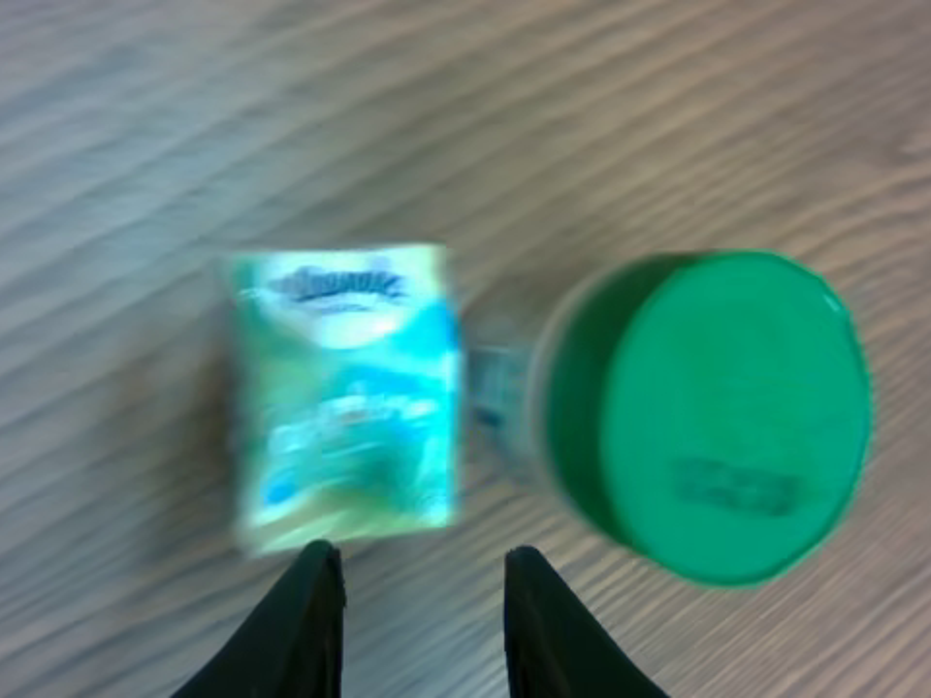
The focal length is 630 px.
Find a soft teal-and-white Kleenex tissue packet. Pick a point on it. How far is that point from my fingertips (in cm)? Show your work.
Where the fingertips would meet: at (439, 576), depth ≈ 9.5 cm
Soft teal-and-white Kleenex tissue packet: at (344, 311), depth ≈ 14.5 cm
Forward = object depth − fingertip depth = 14.5 − 9.5 = 5.0 cm
Right of the fingertips ≈ -2.2 cm
Down from the fingertips ≈ -4.3 cm
Total distance = √(forward² + right² + down²) = √(5.0² + (-2.2)² + (-4.3)²) = 7.0 cm
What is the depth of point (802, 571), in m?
0.240
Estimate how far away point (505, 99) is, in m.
0.192
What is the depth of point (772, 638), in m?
0.236
